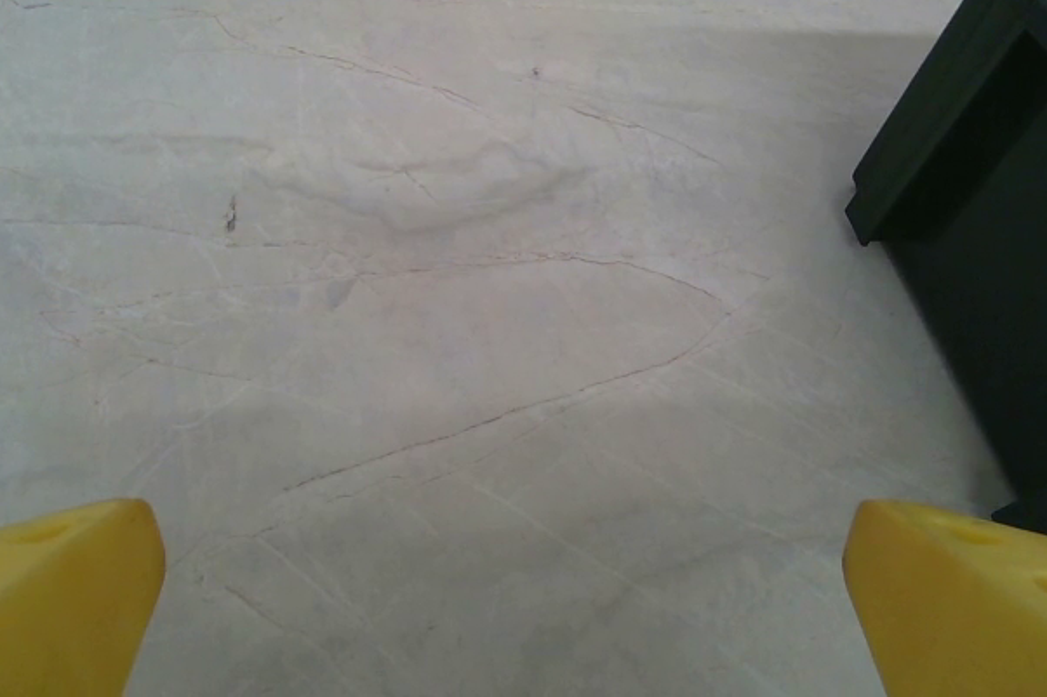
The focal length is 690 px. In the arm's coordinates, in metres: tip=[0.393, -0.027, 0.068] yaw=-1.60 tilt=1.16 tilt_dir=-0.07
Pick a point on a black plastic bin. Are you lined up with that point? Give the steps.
Black plastic bin: at (957, 176)
Where the gripper would land, going straight down: (484, 632)
Gap right in the picture ≈ 0.112 m
Gap up in the picture ≈ 0.091 m
Picture right, in the arm's axes = (cos(yaw), sin(yaw)) = (cos(-1.60), sin(-1.60)) = (-0.029, -1.000)
Picture up, in the arm's axes = (-sin(yaw), cos(yaw)) = (1.000, -0.029)
Move = gap right * picture right + gap up * picture up = 0.112 * (-0.029, -1.000) + 0.091 * (1.000, -0.029) = (0.088, -0.115) m
New position = tip + move = (0.393, -0.027) + (0.088, -0.115) = (0.481, -0.142) m
Length of the move = sqrt(0.088^2 + (-0.115)^2) = 0.145 m
Lined up (within 0.02 m)? 0.145 >= 0.02, so no
